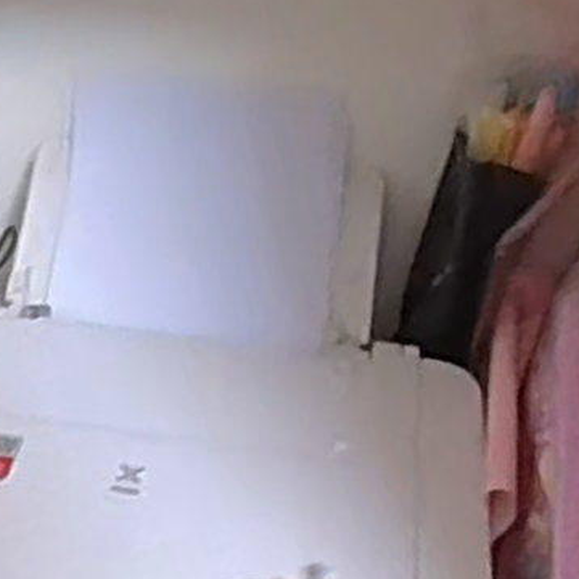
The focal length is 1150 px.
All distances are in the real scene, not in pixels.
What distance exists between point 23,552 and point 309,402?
0.210 m

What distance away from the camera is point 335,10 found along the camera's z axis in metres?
0.889

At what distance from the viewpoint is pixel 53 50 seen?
90.2cm

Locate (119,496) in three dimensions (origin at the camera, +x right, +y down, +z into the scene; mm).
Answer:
(-100, 121, 684)

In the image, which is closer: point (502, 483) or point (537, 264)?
point (502, 483)

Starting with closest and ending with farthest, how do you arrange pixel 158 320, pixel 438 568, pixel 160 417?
pixel 438 568, pixel 160 417, pixel 158 320

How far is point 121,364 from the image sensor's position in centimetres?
77.8

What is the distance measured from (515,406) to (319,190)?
24.4 centimetres

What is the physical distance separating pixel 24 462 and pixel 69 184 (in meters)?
0.264

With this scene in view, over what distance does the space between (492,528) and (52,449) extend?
0.266 m

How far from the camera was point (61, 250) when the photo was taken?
877mm

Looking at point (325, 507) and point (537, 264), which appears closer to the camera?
point (325, 507)

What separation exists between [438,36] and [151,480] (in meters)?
0.405

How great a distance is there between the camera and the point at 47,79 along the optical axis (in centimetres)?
90.8

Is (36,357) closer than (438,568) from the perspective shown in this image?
No

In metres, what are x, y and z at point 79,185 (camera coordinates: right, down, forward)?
(-0.165, -0.081, 0.891)

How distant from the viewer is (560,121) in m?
0.765

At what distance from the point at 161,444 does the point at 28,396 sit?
0.101m

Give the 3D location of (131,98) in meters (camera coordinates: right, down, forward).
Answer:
(-0.128, -0.154, 0.916)

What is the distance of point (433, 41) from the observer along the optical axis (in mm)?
876

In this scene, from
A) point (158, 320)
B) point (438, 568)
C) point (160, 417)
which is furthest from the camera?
point (158, 320)

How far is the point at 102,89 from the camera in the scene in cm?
90.7

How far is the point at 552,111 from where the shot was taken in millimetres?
747
